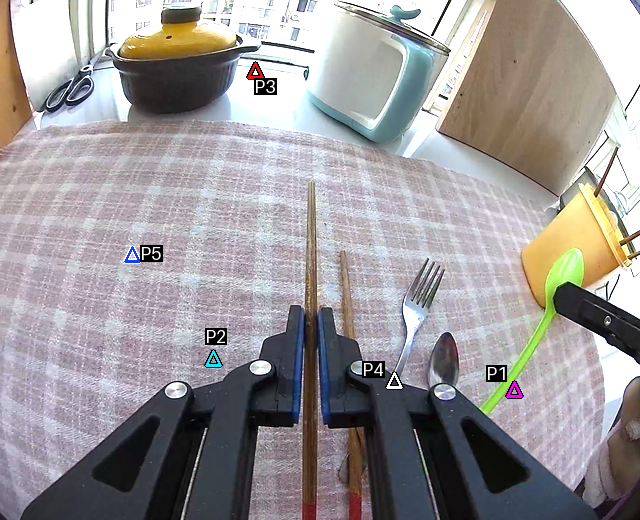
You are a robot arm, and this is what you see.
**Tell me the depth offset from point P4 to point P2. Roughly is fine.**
7 cm

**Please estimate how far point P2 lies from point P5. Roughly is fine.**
9 cm

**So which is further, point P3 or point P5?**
Point P3

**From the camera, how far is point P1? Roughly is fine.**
19 cm

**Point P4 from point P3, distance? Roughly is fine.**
46 cm

